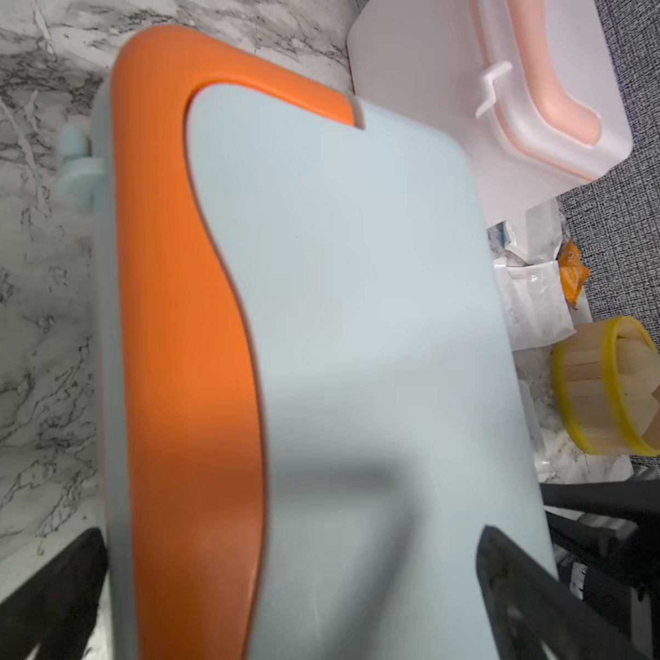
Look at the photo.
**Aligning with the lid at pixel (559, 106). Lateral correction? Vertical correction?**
Right: 17.6 cm, up: 10.5 cm

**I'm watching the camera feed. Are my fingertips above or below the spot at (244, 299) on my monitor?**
Below

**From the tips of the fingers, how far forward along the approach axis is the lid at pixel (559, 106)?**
20.9 cm

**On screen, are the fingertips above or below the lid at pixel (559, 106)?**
Below

